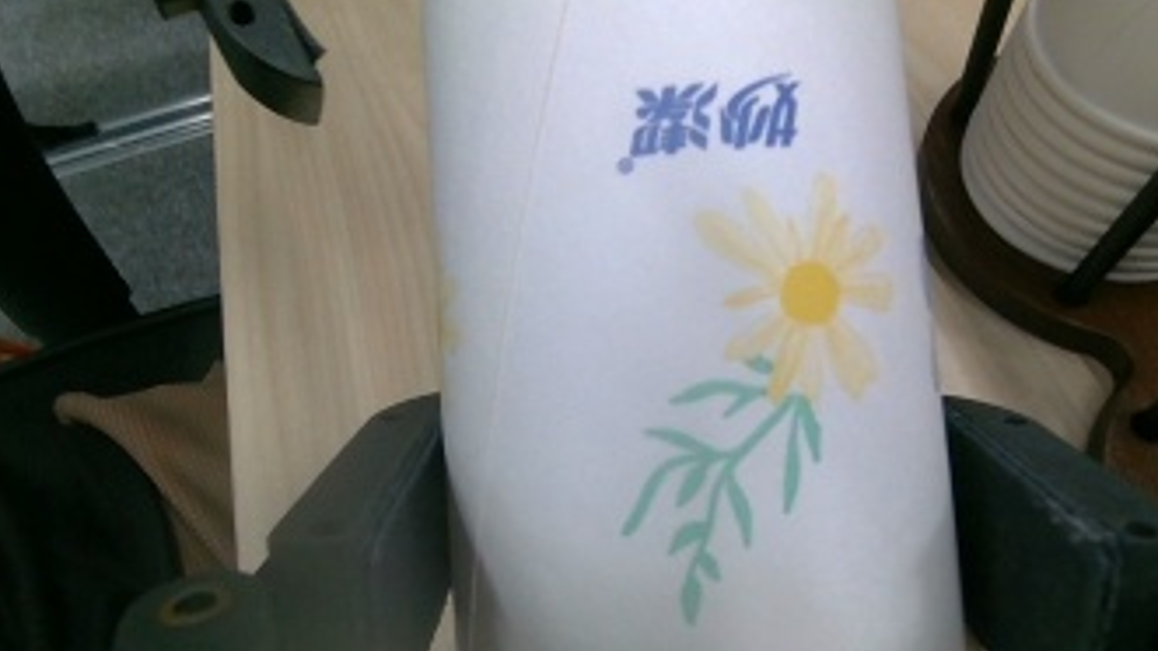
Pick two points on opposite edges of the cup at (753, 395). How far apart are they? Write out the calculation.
True size ≈ 4.5 cm
Opposite edges: (441, 403), (934, 391)
Size in pixels = √((934 - 441)² + (403 - 391)²) = 493 px
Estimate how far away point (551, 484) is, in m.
0.062
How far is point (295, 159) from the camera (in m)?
0.245
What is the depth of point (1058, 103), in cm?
16.4
